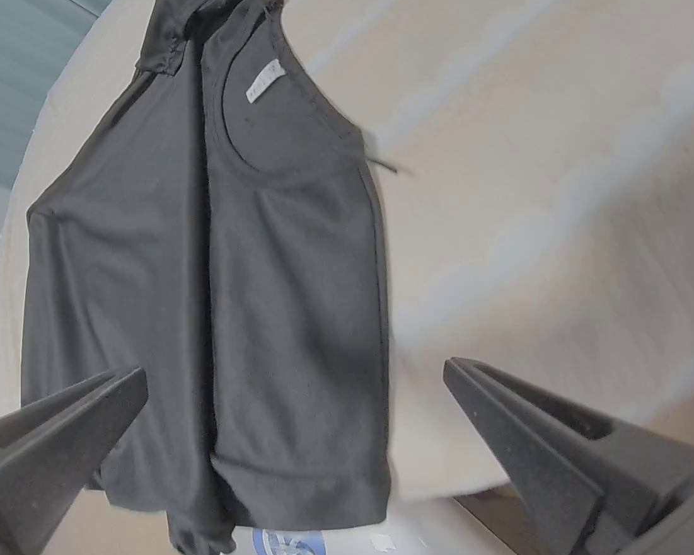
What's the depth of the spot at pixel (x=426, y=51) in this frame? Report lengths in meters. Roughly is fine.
Looks like 0.13 meters.

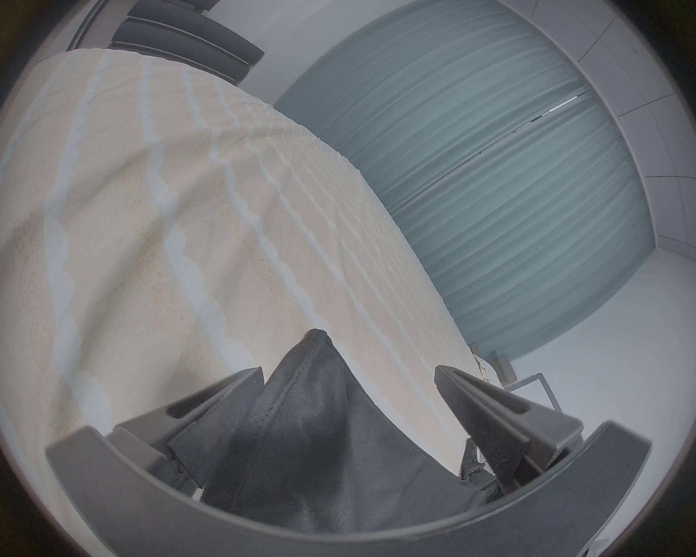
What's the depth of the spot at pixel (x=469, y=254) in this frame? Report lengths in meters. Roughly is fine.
Looks like 1.24 meters.

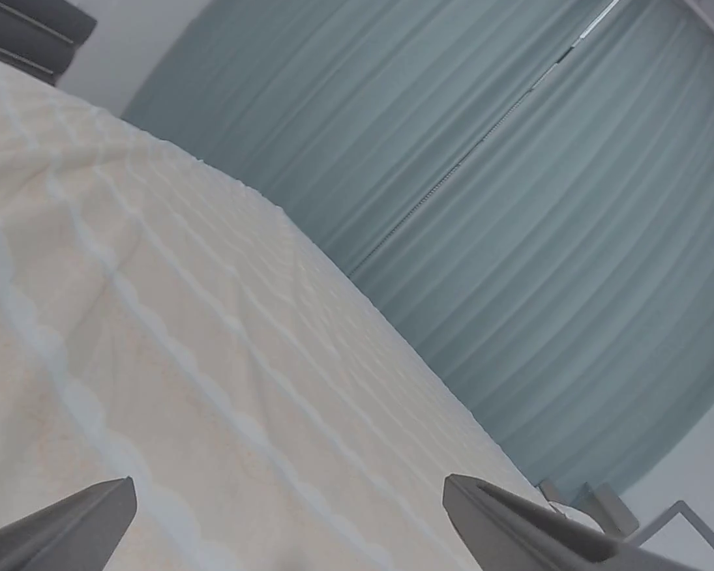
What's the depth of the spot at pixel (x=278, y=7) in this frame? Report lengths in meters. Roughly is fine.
Looks like 1.47 meters.

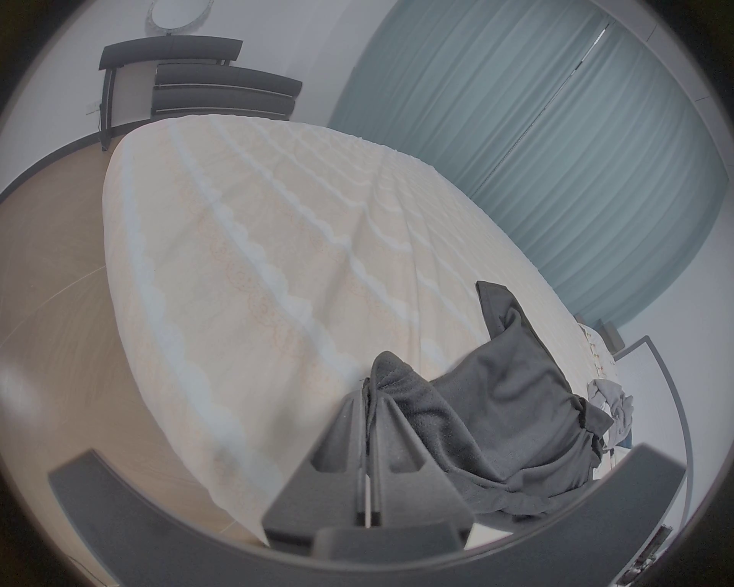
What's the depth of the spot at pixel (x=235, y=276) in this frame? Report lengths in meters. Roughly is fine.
Looks like 0.12 meters.

